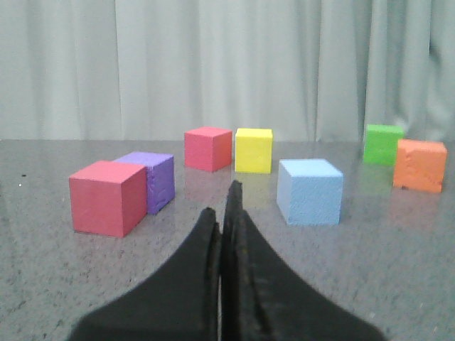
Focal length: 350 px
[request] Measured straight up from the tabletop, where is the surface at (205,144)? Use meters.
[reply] Its height is 0.046 metres.
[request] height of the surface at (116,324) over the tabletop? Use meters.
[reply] It's 0.147 metres up.
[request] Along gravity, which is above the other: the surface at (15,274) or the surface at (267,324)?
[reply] The surface at (267,324) is higher.
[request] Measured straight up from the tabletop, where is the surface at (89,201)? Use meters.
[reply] It's 0.037 metres up.
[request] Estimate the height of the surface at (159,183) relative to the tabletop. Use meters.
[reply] Its height is 0.035 metres.
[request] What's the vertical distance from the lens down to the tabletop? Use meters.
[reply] The camera is at 0.184 metres.
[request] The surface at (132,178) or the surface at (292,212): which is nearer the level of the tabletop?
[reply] The surface at (292,212) is lower.
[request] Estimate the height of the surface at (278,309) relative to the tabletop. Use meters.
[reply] Its height is 0.143 metres.
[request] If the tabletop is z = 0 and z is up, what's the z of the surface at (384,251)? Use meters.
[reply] It's 0.000 metres up.
